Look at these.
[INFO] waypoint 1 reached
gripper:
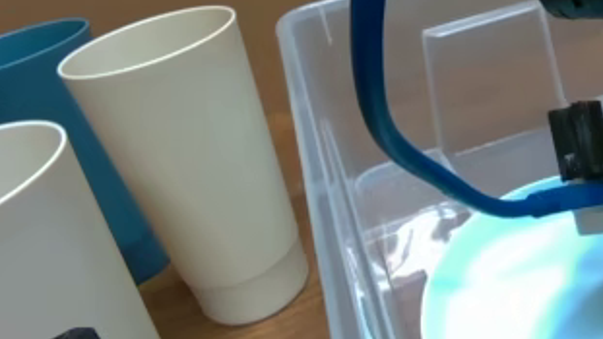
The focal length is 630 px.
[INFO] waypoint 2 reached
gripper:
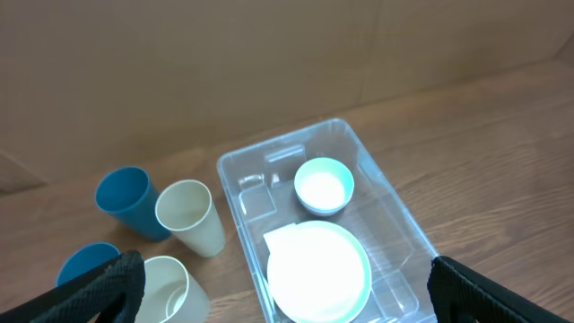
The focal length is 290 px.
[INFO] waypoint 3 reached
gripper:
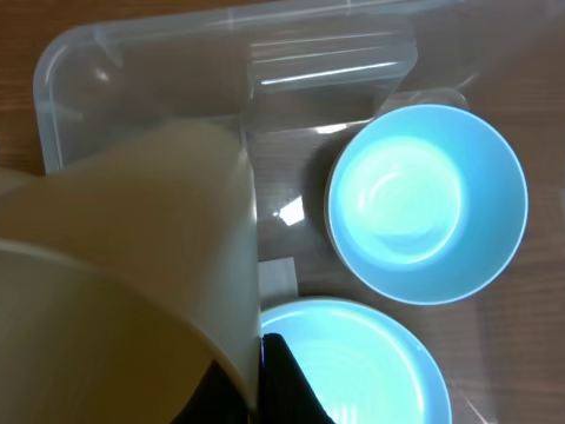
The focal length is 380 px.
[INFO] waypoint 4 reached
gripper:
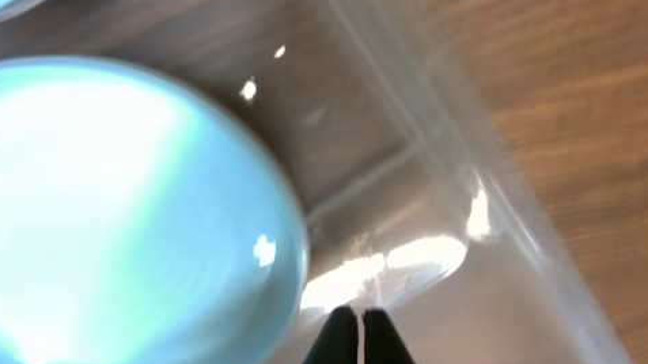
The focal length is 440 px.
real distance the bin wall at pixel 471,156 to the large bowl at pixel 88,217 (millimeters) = 199
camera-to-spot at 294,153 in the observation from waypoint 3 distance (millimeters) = 298
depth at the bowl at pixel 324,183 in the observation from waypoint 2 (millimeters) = 629
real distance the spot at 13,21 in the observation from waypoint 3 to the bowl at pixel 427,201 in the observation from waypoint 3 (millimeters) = 338
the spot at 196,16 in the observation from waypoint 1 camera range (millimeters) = 358
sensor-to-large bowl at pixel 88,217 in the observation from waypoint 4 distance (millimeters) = 228
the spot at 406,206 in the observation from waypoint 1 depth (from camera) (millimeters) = 422
